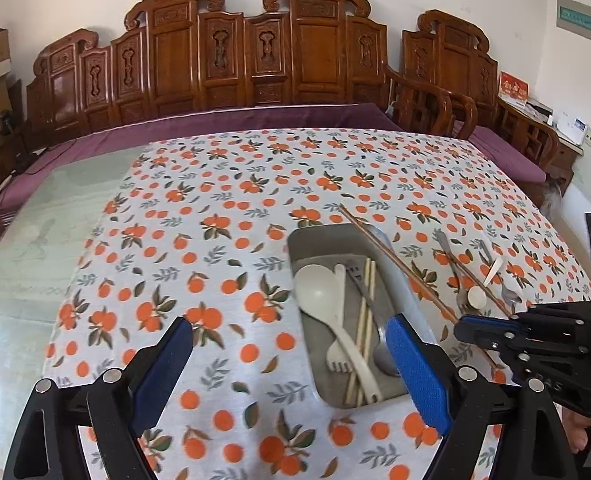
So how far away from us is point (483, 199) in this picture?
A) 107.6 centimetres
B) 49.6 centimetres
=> B) 49.6 centimetres
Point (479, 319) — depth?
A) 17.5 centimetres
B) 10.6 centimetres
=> A) 17.5 centimetres
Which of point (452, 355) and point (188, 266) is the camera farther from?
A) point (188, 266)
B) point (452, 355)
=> A) point (188, 266)
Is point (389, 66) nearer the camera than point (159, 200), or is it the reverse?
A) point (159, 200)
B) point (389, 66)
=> A) point (159, 200)
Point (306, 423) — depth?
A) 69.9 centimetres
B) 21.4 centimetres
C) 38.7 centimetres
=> B) 21.4 centimetres
